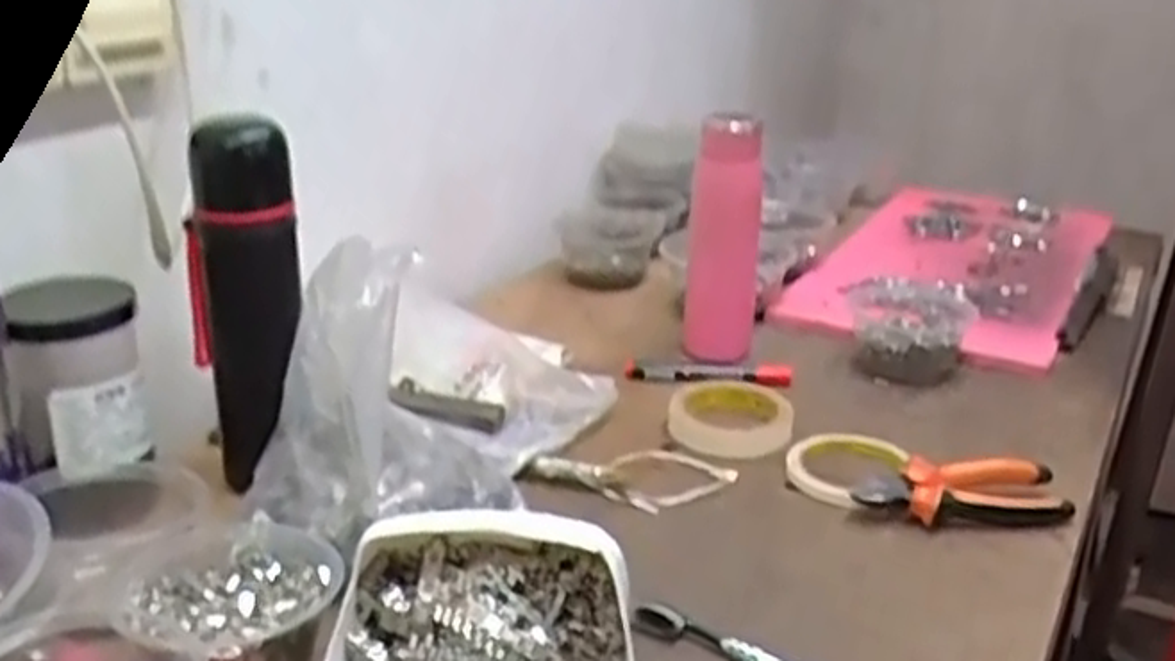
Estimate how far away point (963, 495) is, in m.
0.77
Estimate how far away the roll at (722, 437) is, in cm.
91.7
